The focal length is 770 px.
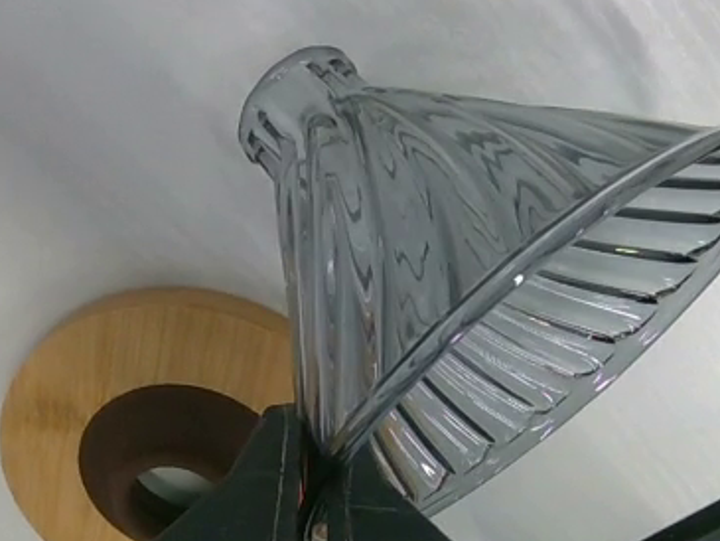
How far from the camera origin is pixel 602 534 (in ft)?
0.809

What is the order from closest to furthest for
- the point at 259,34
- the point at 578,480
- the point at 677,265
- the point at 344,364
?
the point at 344,364 → the point at 677,265 → the point at 259,34 → the point at 578,480

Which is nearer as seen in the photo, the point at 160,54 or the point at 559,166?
the point at 559,166

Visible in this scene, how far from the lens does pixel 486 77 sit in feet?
0.620

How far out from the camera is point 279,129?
0.576ft

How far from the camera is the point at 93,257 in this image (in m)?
0.213

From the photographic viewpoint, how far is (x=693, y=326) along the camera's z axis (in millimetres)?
214

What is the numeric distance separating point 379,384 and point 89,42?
124mm

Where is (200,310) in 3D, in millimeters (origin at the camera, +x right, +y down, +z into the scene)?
(-44, 11, 209)

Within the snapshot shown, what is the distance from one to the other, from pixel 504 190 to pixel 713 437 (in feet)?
0.473

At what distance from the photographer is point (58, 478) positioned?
0.233 metres

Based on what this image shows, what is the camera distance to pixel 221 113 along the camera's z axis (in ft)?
0.639

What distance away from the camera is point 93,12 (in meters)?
0.186

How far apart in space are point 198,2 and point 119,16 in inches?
0.78

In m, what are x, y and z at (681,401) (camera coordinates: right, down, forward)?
(0.092, 0.038, 0.224)

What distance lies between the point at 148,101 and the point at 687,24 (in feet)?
0.419

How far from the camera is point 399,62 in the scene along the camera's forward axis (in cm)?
18.8

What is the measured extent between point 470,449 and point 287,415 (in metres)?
0.045

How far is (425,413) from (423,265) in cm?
5.1

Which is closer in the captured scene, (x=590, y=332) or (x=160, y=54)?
(x=590, y=332)

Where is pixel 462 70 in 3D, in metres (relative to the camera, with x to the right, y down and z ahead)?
(0.024, -0.047, 0.188)

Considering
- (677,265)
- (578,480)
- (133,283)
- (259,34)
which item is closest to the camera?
(677,265)
